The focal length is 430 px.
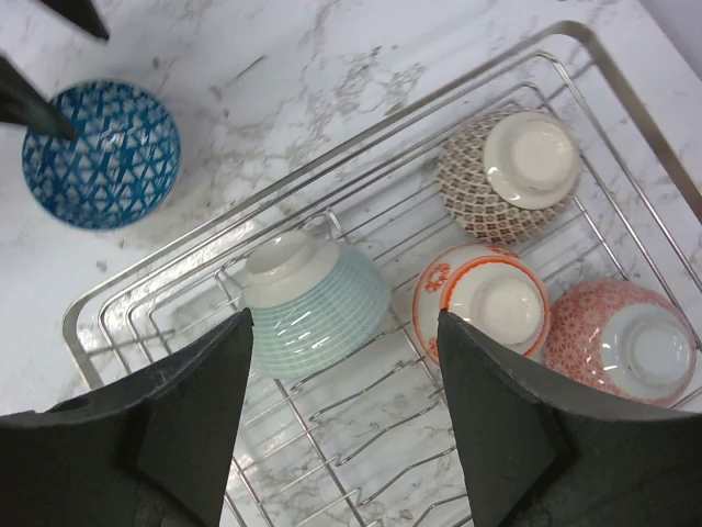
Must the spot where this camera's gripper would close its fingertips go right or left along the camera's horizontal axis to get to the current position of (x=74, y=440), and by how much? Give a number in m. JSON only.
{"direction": "left", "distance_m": 0.033}

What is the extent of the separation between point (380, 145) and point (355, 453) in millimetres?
274

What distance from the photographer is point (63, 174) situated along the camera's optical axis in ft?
1.137

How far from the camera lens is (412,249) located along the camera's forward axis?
0.387 m

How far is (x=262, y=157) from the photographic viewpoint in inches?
15.22

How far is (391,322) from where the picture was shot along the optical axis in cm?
38.0

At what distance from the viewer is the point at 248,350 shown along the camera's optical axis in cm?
14.5

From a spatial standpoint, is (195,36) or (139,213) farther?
(195,36)

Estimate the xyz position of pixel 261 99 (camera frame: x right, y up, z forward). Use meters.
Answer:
(-0.080, 0.151, 0.391)

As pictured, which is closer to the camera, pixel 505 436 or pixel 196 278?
pixel 505 436

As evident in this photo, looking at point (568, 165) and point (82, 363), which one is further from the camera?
point (568, 165)

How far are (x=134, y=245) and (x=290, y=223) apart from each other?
137 millimetres

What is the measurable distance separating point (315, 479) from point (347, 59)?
14.84 inches

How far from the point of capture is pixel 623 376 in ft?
1.013

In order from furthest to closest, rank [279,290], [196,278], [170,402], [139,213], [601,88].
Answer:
[601,88]
[196,278]
[139,213]
[279,290]
[170,402]

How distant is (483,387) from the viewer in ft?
0.326

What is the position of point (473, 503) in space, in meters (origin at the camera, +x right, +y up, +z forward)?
(0.032, -0.062, 0.110)

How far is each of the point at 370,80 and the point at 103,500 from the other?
397mm

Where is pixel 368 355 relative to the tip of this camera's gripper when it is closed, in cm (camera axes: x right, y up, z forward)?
(1.8, -5.9, 22.7)

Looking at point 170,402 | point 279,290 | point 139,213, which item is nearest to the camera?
point 170,402

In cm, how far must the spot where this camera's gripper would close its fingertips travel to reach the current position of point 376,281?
13.1

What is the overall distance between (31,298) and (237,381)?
0.336 m

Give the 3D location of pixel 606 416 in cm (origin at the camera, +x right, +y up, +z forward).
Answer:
(3.8, -2.3, 6.3)

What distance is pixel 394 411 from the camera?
14.70 inches

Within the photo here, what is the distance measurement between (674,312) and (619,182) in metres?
0.141

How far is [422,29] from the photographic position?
40.6 centimetres

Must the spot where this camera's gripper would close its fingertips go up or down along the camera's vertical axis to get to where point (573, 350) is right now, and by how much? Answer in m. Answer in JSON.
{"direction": "down", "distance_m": 0.046}
